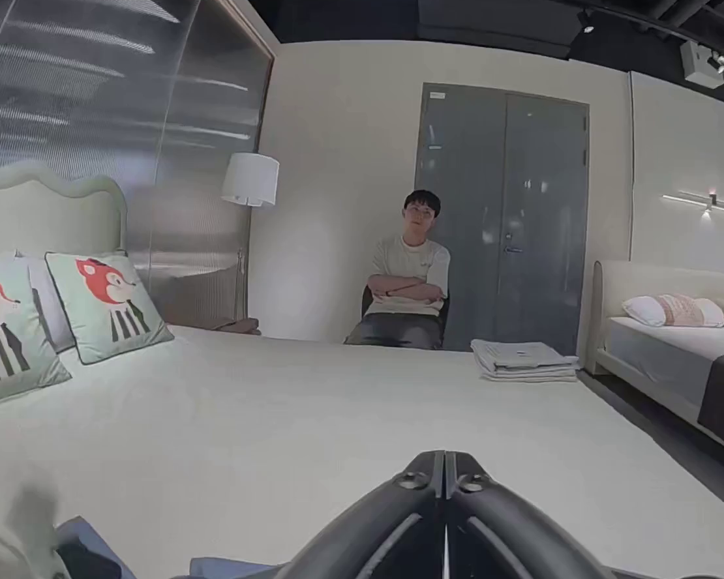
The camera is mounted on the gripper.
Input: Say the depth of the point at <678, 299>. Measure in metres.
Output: 2.03
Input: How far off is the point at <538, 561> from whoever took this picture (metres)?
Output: 0.05
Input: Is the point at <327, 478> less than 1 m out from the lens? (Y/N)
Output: Y
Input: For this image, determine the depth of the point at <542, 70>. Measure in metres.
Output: 2.56
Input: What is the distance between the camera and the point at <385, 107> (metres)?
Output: 2.82
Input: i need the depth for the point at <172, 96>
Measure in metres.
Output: 1.89
